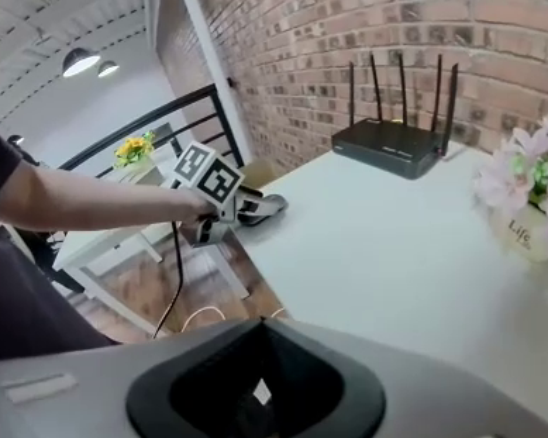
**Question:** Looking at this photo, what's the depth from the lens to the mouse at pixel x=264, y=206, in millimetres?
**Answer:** 388 millimetres

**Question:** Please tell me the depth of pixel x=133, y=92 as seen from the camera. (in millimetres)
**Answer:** 3725 millimetres

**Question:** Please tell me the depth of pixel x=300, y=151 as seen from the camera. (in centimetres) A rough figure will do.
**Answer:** 124 centimetres

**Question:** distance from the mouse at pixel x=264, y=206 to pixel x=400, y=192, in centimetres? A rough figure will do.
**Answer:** 27 centimetres

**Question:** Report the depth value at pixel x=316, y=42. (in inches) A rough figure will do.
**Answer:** 26 inches

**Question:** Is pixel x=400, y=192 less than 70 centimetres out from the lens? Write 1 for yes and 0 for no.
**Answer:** 1

